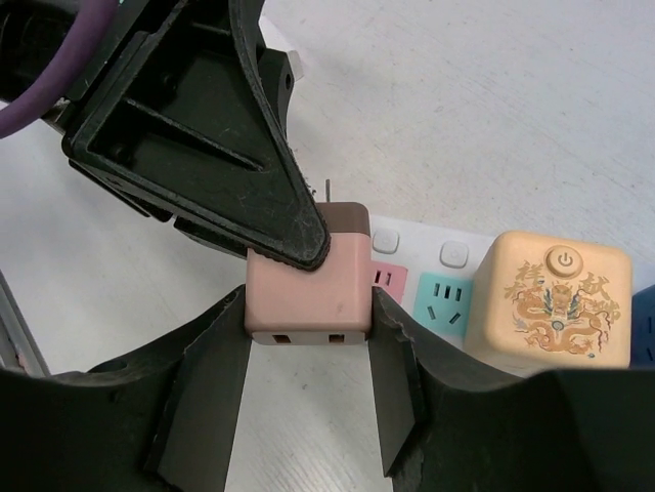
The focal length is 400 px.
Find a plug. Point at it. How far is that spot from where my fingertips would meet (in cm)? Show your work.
Where the fingertips would meet: pixel (310, 296), depth: about 14.9 cm
Plug: pixel (294, 306), depth: about 12.7 cm
Ahead = object depth - fingertip depth = 12.7 - 14.9 = -2.2 cm
Right of the fingertips: about -0.4 cm
Down from the fingertips: about 0.1 cm
Straight-line distance = sqrt(ahead^2 + right^2 + down^2) = sqrt((-2.2)^2 + (-0.4)^2 + 0.1^2) = 2.2 cm
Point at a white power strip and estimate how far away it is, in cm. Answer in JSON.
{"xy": [412, 245], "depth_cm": 24.8}
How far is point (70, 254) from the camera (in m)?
0.323
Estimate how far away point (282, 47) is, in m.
0.332
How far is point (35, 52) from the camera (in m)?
0.158
